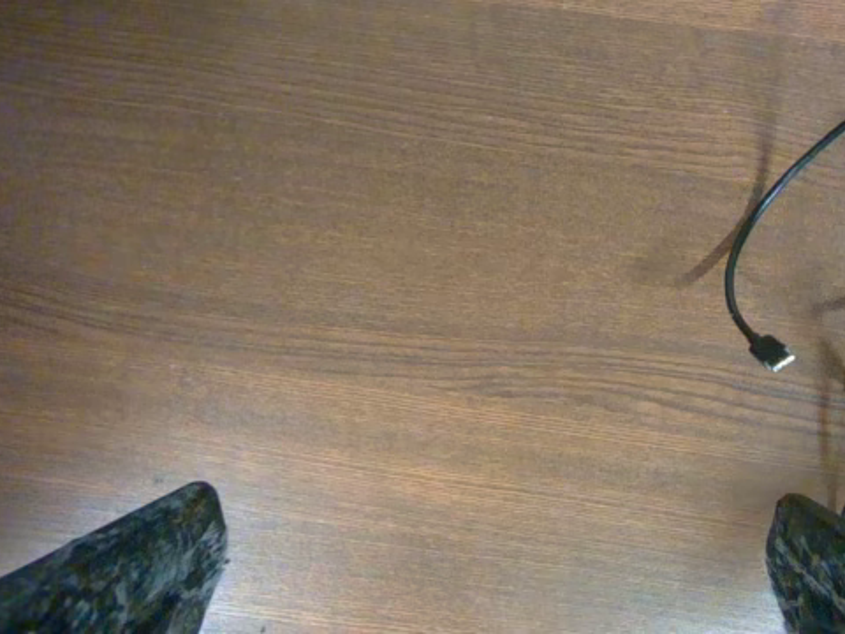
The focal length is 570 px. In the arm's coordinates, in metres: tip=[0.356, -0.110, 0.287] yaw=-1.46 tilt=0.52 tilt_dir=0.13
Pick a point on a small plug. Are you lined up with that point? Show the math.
Small plug: pixel (771, 353)
Spot straight below the gripper: (512, 397)
Error right in the picture ≈ 0.175 m
Error up in the picture ≈ 0.032 m
Picture right, in the arm's axes = (cos(yaw), sin(yaw)) = (cos(-1.46), sin(-1.46)) = (0.111, -0.994)
Picture up, in the arm's axes = (-sin(yaw), cos(yaw)) = (0.994, 0.111)
Move = error right · picture right + error up · picture up = 0.175 · (0.111, -0.994) + 0.032 · (0.994, 0.111) = (0.051, -0.170) m
Goal = tip + move = (0.356, -0.110) + (0.051, -0.170) = (0.407, -0.280) m
Distance to move = √(0.051² + (-0.170)²) = 0.177 m
Lined up (within 0.02 m)? 0.177 ≥ 0.02, so no
